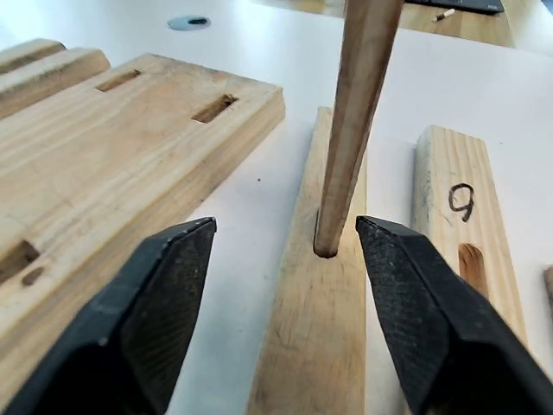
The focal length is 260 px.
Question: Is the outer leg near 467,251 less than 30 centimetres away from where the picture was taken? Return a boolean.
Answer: true

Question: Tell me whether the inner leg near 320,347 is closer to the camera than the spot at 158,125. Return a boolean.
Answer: true

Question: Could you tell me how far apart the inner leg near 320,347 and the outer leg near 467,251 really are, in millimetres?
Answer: 85

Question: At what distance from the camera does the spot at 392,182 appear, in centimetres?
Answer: 17.3

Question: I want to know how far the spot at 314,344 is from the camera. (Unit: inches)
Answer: 3.7

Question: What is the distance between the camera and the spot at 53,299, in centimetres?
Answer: 10.2

